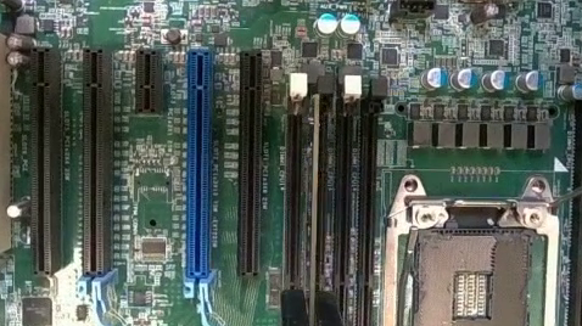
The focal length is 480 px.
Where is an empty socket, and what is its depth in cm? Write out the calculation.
Pixel: (475, 288)
Opposite edges: (419, 288), (526, 294)
Apparent span = sqrt((526 - 419)^2 + (294 - 288)^2) = 107 px
Physical span ≈ 4.7 cm
Distance = focal length * physical span / apparent span = 480 * 4.7 / 107 = 21.1 cm
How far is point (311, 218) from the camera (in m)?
0.197
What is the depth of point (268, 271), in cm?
20.1
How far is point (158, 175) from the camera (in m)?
0.197
